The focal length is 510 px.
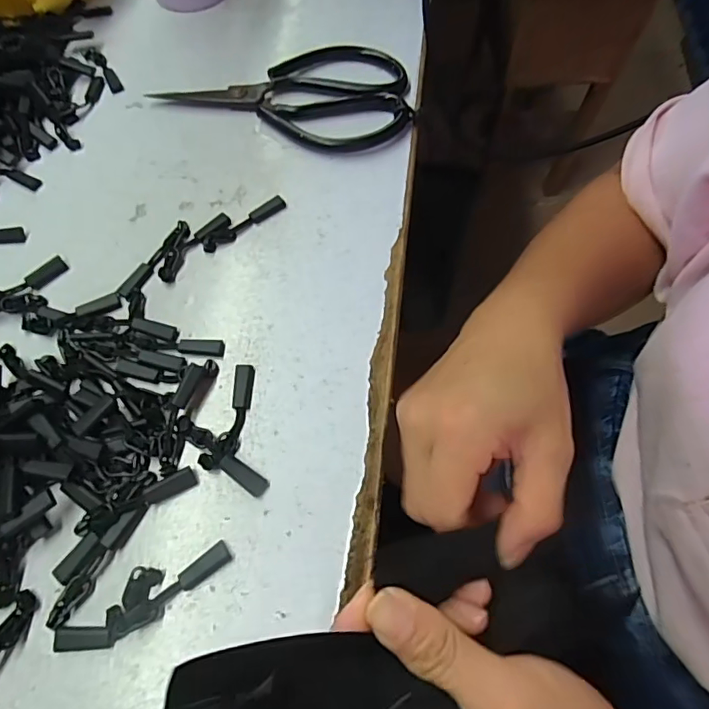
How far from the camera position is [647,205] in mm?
307

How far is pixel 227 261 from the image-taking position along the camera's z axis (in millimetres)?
297

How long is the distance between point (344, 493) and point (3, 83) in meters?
0.353

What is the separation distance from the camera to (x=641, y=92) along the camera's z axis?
1523mm

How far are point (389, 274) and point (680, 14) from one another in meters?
1.796

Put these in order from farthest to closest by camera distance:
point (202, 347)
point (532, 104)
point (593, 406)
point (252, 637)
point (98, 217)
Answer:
point (532, 104) → point (593, 406) → point (98, 217) → point (202, 347) → point (252, 637)

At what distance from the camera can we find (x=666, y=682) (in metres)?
0.276

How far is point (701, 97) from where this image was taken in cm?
28.2

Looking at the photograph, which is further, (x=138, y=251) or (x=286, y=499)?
(x=138, y=251)

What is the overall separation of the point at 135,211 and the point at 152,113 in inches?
3.43

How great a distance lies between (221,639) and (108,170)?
0.940ft

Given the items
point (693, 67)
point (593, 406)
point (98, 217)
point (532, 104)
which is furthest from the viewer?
point (693, 67)

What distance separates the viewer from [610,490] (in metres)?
0.314

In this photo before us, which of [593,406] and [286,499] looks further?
[593,406]

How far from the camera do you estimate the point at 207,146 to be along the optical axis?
1.085ft

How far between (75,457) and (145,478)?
3.5 cm

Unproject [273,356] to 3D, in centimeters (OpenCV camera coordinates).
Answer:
(-4.5, 0.0, 27.5)

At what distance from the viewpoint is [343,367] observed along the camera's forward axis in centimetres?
27.3

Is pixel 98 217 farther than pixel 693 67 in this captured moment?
No

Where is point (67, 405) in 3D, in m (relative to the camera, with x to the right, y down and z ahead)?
(-0.149, 0.025, 0.256)

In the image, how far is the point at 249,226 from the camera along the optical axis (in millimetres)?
304

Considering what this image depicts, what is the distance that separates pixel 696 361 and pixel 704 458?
43mm

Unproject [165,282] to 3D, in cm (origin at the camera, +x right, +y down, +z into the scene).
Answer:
(-11.2, -4.3, 28.8)
